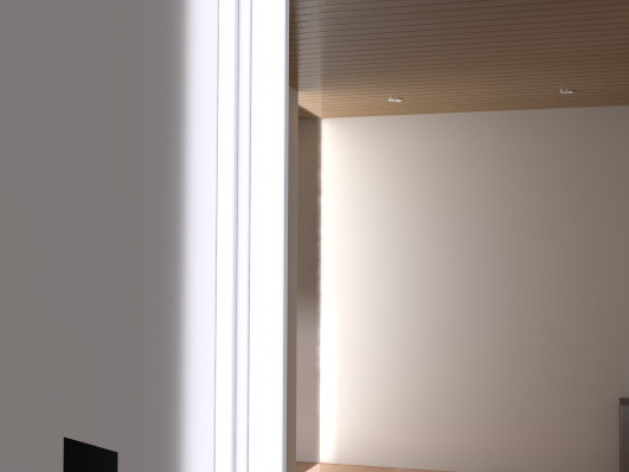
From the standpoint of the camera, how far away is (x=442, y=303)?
8.04 metres

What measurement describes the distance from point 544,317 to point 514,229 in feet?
2.23

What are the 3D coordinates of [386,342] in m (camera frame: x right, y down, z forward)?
(0.55, 0.82, 8.14)

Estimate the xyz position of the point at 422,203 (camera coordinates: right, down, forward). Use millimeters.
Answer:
(819, -249, 8111)

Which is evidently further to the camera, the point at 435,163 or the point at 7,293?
the point at 435,163

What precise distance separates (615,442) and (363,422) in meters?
1.83

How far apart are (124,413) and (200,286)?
0.84 feet

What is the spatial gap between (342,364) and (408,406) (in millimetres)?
589

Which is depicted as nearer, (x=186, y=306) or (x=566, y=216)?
(x=186, y=306)

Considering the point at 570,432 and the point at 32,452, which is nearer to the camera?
the point at 32,452

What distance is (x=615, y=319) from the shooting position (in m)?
7.72

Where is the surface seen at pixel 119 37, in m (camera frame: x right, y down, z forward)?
(-0.34, -0.34, 1.81)

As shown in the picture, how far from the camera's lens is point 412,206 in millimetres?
8127

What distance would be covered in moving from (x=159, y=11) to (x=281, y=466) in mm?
796

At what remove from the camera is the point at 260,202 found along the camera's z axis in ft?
5.78

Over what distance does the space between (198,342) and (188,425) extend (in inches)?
5.5

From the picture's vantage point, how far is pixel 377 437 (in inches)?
320

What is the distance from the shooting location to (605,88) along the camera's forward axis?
7.08 meters

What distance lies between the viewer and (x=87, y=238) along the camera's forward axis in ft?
5.93

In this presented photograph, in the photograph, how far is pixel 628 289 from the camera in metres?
7.71

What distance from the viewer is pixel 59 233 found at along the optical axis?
182 cm
